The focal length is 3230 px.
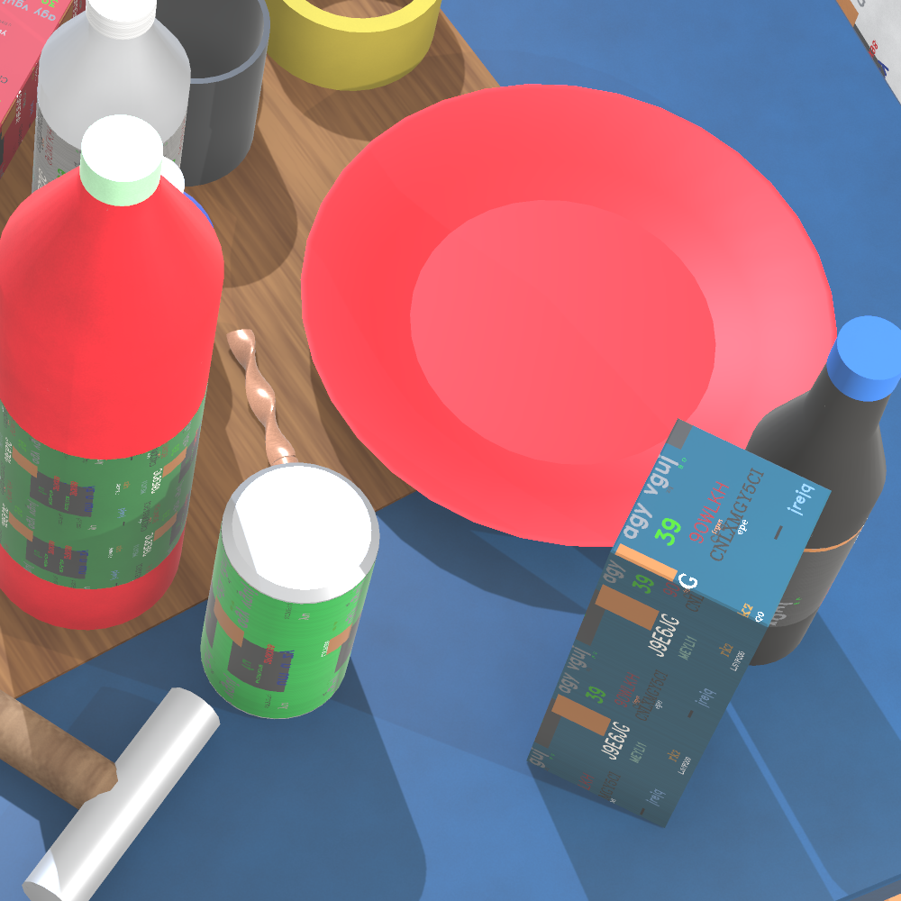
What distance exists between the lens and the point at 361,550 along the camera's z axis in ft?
4.379

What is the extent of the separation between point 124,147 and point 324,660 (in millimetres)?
288

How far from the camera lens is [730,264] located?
61.70 inches

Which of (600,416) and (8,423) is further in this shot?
(600,416)

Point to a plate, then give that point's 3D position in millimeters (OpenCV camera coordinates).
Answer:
(555, 302), at (50, -71, 1548)

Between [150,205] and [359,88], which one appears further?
[359,88]

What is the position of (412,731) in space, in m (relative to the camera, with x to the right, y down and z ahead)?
(-0.017, 0.125, 1.433)

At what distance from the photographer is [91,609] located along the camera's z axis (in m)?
1.414

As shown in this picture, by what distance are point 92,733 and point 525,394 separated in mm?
268

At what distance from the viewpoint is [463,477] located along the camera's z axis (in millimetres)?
1480

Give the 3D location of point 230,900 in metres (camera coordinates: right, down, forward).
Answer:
(-0.094, 0.193, 1.381)

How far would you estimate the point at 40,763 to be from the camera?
137.5cm

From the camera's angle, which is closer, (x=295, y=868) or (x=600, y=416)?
(x=295, y=868)

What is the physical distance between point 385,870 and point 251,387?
241 mm

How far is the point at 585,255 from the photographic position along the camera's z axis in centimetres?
156.4

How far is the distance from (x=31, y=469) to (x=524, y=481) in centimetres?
26.7

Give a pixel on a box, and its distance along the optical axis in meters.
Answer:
(675, 621), 1.281 meters

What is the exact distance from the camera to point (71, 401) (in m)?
1.261

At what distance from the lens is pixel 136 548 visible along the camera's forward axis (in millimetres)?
1376
